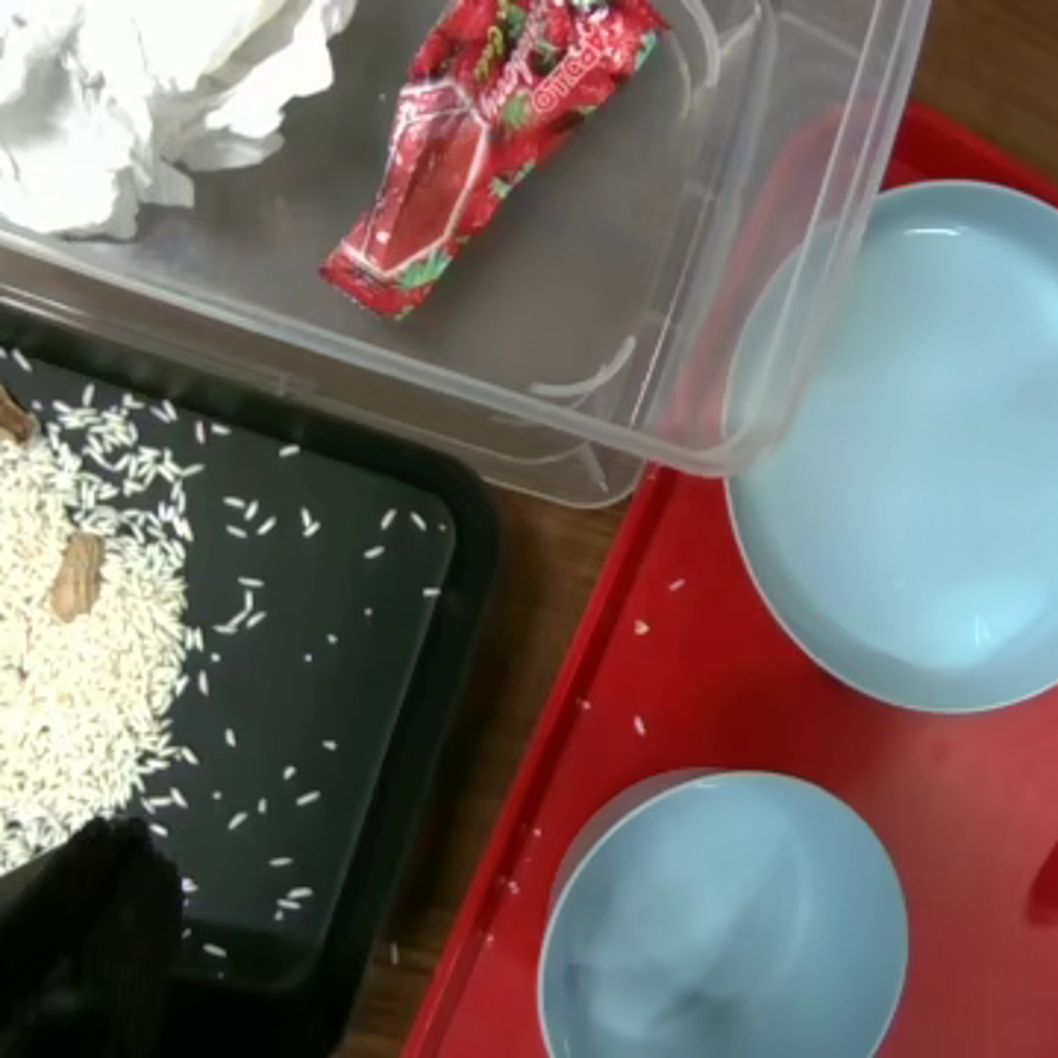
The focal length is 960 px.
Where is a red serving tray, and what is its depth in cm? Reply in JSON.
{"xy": [983, 794], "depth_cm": 36.1}
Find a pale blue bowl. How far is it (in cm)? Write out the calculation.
Pixel: (718, 927)
Edge pixels: (553, 913), (906, 913)
Size in pixels = 906 − 553 = 353 px
Real size ≈ 12.2 cm
Distance = focal length × real size ÷ size in pixels = 960 × 12.2 ÷ 353 = 33.2 cm
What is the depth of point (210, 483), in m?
0.284
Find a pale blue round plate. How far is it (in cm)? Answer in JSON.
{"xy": [956, 442], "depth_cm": 35.0}
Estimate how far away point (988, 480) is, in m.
0.354
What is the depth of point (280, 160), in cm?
28.6
